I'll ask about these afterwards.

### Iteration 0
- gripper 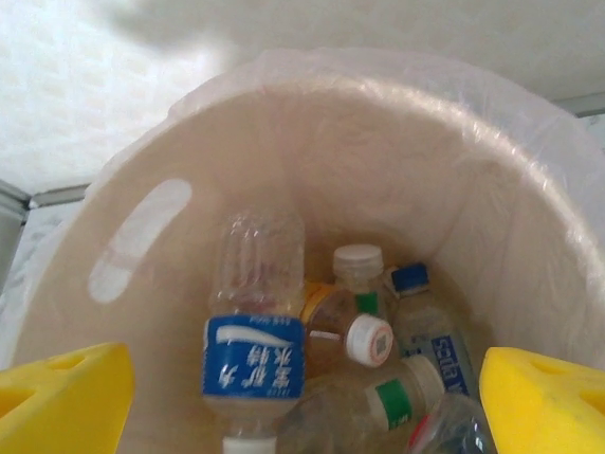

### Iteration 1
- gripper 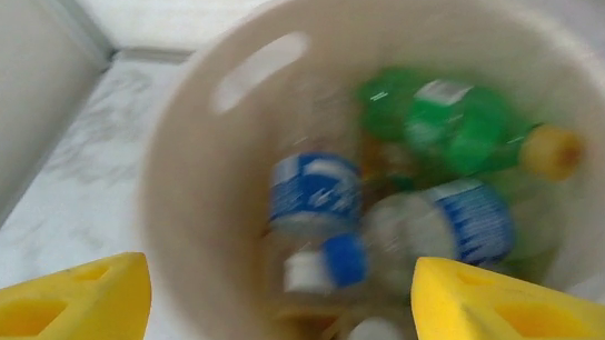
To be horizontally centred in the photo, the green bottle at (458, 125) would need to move left.
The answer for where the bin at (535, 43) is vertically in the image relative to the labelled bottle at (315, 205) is up.
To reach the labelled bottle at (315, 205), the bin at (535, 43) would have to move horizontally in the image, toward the left.
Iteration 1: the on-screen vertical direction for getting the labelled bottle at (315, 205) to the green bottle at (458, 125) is up
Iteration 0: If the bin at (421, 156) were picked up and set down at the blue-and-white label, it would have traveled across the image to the left.
